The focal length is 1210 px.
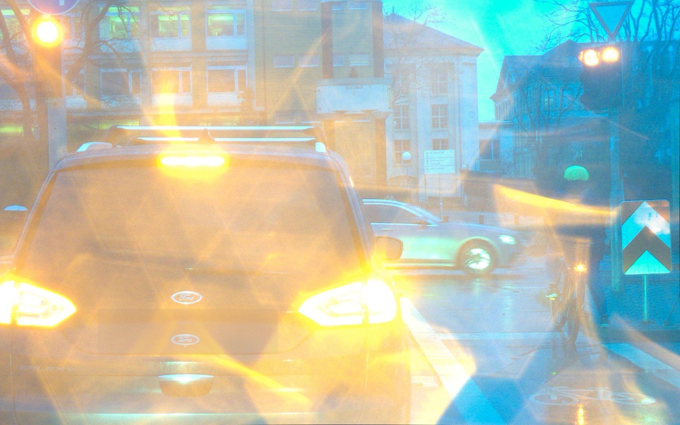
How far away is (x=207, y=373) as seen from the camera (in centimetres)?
471

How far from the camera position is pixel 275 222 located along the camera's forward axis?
4821 millimetres

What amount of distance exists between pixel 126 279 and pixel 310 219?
78 centimetres

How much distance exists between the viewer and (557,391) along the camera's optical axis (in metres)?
12.3

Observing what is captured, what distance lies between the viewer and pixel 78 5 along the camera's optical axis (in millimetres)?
12563

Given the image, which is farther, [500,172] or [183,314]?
[500,172]

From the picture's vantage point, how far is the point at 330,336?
4.79 metres

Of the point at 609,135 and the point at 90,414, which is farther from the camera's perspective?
the point at 609,135

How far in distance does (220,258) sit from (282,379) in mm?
529

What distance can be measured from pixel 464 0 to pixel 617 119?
390cm

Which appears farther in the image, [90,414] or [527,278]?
[527,278]

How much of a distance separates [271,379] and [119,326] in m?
0.62

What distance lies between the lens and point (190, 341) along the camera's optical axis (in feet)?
15.5

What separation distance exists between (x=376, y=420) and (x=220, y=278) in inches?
32.5

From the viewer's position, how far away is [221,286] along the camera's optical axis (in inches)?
186

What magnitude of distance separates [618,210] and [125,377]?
8636 millimetres

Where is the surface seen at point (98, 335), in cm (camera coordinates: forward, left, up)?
(469, 92, -49)

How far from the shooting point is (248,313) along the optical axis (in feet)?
15.6

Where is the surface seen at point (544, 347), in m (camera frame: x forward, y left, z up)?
(12.46, -2.12, -1.43)

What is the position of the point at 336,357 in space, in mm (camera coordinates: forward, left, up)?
(4765, 3, -581)

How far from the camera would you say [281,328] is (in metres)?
4.68
